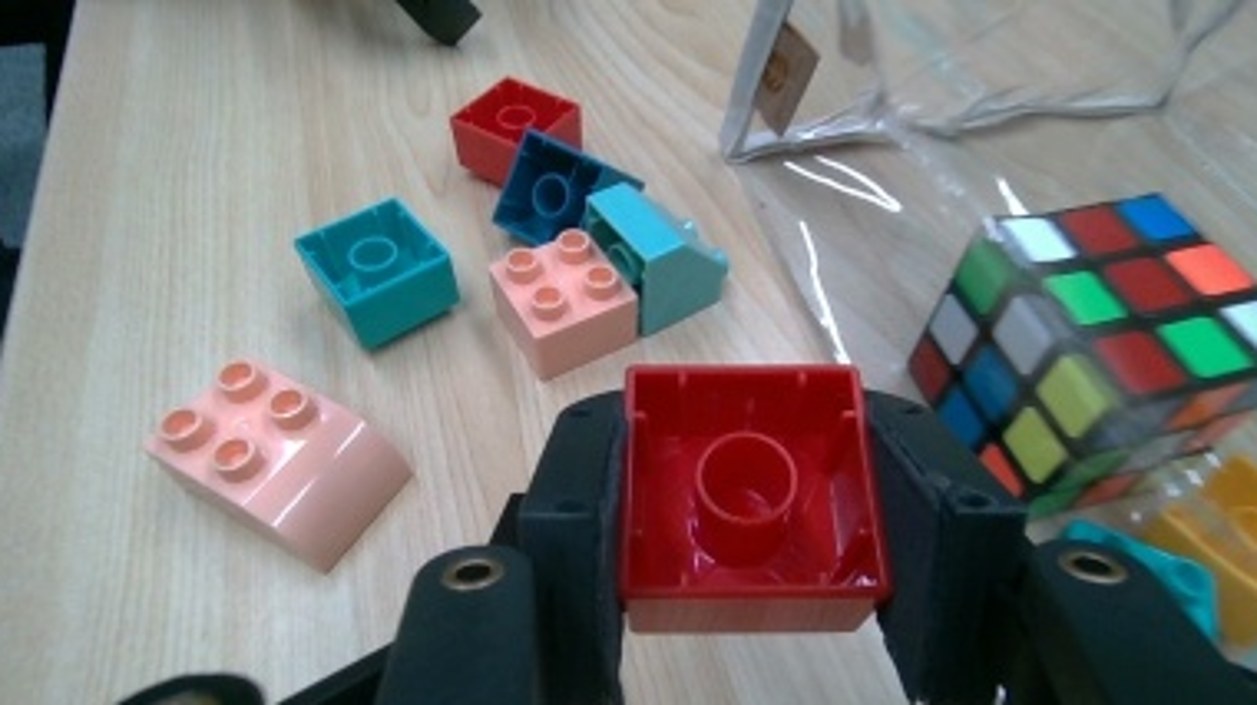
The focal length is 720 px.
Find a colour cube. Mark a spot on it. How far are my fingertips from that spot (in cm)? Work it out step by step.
Where the fingertips would meet: at (737, 439), depth ≈ 11.2 cm
Colour cube: at (1106, 342), depth ≈ 14.9 cm
Forward = object depth - fingertip depth = 14.9 - 11.2 = 3.7 cm
Right of the fingertips ≈ 8.0 cm
Down from the fingertips ≈ -1.8 cm
Distance = sqrt(forward^2 + right^2 + down^2) = sqrt(3.7^2 + 8.0^2 + (-1.8)^2) = 9.0 cm
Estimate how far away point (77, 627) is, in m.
0.157
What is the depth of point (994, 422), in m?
0.179
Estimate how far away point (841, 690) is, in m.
0.160
